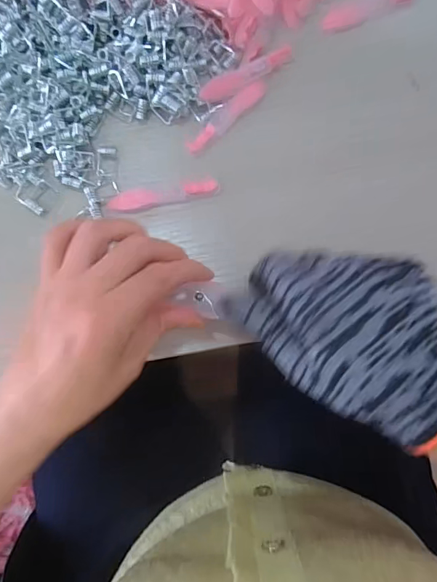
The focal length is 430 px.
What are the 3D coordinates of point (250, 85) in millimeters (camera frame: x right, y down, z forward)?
(23, -149, 312)

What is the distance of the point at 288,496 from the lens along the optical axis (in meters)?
0.341

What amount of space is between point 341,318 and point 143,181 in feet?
0.583

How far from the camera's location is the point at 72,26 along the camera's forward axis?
30.9cm

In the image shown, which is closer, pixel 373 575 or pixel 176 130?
pixel 373 575

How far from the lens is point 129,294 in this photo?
22.5 centimetres

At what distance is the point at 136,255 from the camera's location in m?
0.241

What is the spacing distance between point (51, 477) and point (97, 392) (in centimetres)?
31.8

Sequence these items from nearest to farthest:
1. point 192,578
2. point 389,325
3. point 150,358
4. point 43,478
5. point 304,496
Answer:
point 389,325 → point 192,578 → point 150,358 → point 304,496 → point 43,478

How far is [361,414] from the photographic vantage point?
0.229 metres

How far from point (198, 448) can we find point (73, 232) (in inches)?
14.32

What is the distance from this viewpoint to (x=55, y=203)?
0.310 metres

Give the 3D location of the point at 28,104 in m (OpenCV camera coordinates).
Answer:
(-0.136, -0.134, 0.309)

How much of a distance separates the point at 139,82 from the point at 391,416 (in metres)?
0.272

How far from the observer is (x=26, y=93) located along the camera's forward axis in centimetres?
31.0

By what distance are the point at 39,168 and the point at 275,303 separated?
7.90 inches

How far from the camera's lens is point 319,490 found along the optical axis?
1.160 ft

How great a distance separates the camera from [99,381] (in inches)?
9.40

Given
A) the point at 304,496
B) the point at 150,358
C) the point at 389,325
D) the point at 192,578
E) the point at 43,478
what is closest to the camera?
the point at 389,325

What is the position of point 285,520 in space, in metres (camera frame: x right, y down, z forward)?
(0.047, 0.159, 0.299)

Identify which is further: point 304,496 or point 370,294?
point 304,496

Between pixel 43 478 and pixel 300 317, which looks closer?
pixel 300 317

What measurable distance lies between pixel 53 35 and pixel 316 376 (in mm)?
297
